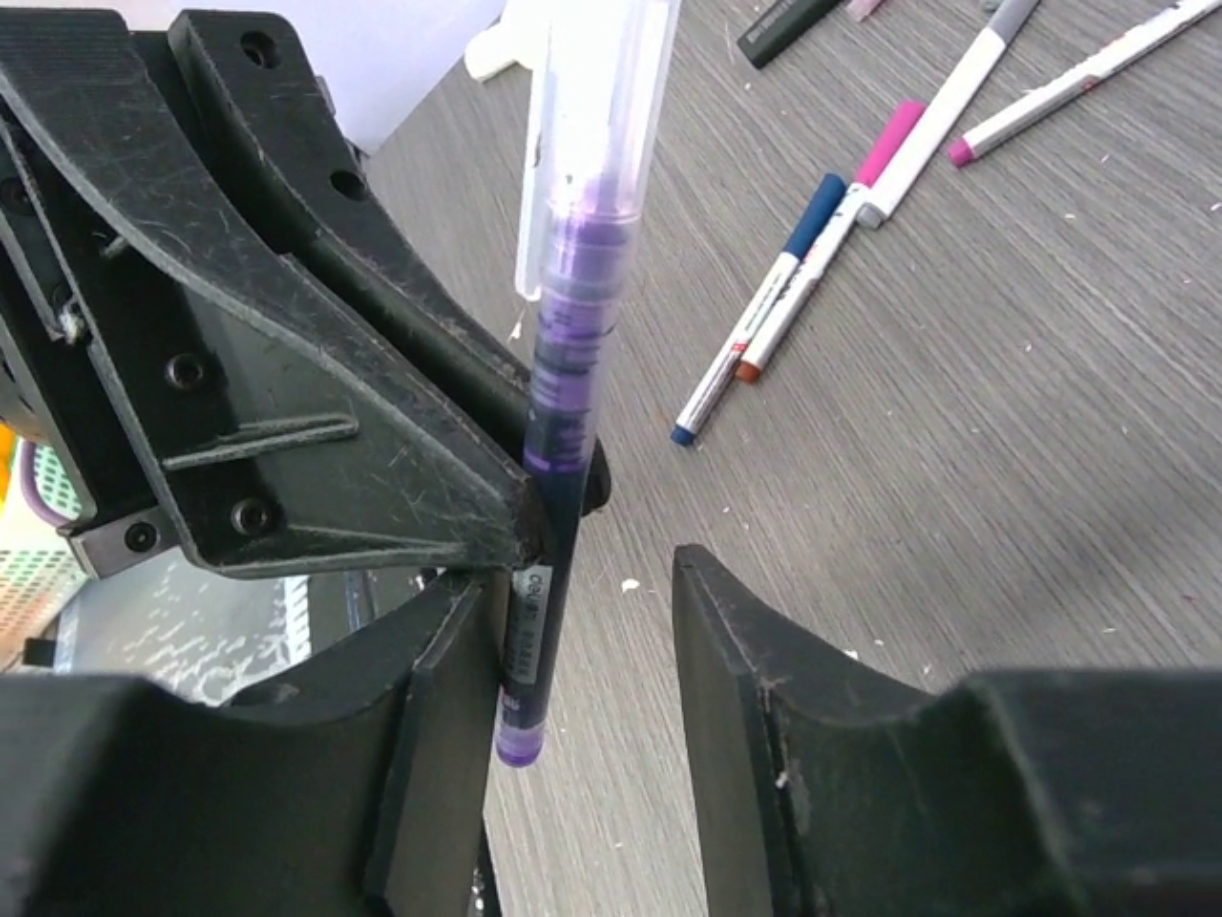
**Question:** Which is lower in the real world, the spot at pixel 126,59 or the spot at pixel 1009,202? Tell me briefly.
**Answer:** The spot at pixel 1009,202 is lower.

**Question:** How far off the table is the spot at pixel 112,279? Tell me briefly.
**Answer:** It's 9.6 inches up.

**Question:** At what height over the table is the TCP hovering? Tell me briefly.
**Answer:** The drop is 6.5 inches.

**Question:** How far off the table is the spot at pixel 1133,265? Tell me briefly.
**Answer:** Its height is 0.0 inches.

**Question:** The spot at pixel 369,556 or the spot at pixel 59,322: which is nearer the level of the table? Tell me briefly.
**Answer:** It's the spot at pixel 369,556.

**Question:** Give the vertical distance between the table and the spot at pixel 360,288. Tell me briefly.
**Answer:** It's 8.6 inches up.

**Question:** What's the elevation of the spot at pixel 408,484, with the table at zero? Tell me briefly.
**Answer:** It's 8.3 inches up.

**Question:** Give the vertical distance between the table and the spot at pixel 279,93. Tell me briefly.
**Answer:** Its height is 9.2 inches.

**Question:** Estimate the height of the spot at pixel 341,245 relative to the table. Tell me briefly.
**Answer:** Its height is 8.8 inches.

